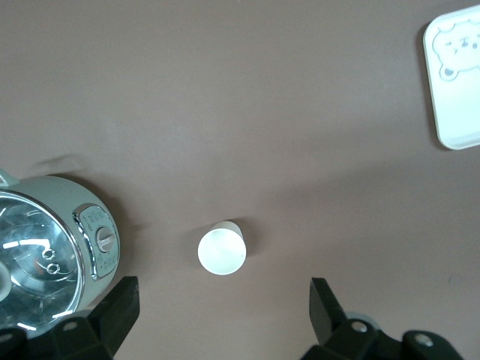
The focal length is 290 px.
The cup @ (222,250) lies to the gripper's left.
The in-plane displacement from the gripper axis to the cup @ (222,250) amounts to 2 centimeters left and 7 centimeters down.
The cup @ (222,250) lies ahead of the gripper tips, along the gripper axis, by 29 centimeters.
